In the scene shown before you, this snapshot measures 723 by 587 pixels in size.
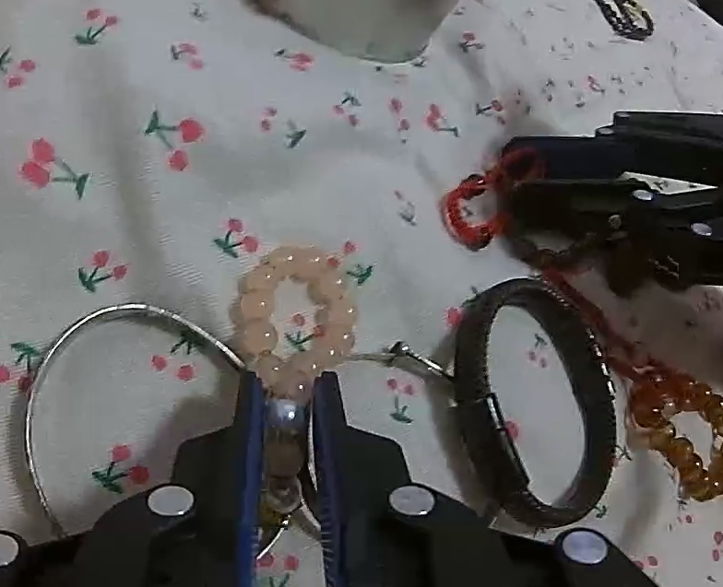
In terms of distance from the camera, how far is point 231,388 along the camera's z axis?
13.3cm

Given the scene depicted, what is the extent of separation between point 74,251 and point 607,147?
205 mm

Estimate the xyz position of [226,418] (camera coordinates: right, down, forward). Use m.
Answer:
(-0.031, 0.030, 0.129)

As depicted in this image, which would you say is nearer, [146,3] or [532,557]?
[532,557]

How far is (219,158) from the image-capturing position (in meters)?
0.144

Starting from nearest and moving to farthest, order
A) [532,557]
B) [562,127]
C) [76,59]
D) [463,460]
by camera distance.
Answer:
[532,557]
[76,59]
[463,460]
[562,127]

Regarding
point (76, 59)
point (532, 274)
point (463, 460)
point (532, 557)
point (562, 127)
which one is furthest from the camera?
point (562, 127)

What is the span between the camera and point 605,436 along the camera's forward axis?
184 millimetres

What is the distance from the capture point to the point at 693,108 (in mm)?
403

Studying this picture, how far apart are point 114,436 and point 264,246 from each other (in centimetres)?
6.3

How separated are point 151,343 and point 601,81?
0.314 meters

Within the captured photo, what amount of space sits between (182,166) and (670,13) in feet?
2.183

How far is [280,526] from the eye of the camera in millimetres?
127

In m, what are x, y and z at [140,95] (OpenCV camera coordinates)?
(-0.058, -0.052, 0.135)

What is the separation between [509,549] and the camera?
75 millimetres

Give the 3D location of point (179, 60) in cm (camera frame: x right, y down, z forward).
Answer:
(-5.4, -7.0, 15.4)

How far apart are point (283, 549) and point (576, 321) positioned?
0.129m

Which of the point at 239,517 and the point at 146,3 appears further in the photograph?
the point at 146,3

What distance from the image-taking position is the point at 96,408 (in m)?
0.116

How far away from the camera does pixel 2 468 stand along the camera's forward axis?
0.100 meters

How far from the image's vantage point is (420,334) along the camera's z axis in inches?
6.41

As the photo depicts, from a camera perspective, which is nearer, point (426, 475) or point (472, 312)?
point (426, 475)

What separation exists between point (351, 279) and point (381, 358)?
0.024 meters
